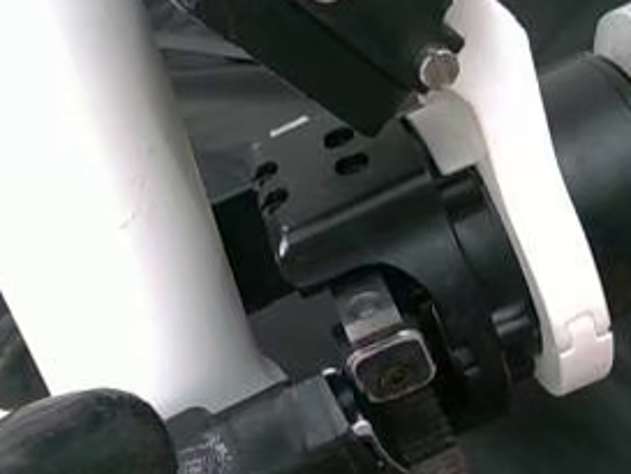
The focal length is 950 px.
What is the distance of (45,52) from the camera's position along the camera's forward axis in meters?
0.15

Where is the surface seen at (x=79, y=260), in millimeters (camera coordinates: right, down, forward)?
(-40, 4, 163)

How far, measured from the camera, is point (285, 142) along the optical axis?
179mm

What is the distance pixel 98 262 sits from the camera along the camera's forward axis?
163mm

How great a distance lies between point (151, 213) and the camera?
6.43 inches

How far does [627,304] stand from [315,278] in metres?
0.06

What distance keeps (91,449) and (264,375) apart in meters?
0.10

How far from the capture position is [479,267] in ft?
0.50

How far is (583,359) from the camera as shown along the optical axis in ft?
0.50

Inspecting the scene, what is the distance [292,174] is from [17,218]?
4.7cm

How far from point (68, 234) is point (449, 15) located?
72 millimetres

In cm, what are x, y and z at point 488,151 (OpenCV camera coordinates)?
(2.7, -1.3, 14.7)

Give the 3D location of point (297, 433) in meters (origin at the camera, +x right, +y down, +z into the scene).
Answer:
(-0.003, 0.033, 0.155)

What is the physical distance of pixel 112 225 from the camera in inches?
6.35

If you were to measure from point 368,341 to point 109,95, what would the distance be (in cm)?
5.7

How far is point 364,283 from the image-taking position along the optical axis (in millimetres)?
156

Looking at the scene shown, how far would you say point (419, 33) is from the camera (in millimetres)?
133

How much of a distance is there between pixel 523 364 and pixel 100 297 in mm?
74
